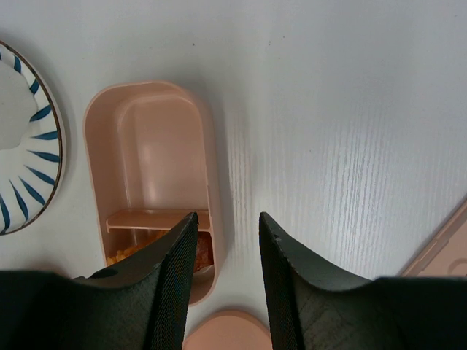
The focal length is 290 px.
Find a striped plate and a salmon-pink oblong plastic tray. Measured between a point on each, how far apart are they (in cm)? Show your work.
Striped plate: pixel (31, 165), depth ≈ 28.5 cm
Salmon-pink oblong plastic tray: pixel (149, 130), depth ≈ 25.9 cm
Gap in the image plane ≈ 13.1 cm
Depth gap = 28.5 - 25.9 = 2.6 cm
Total distance = sqrt(gap in the image plane^2 + depth gap^2) = sqrt(13.1^2 + 2.6^2) = 13.4 cm
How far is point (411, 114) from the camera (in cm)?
22.1
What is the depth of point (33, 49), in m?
0.27
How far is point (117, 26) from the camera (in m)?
0.25
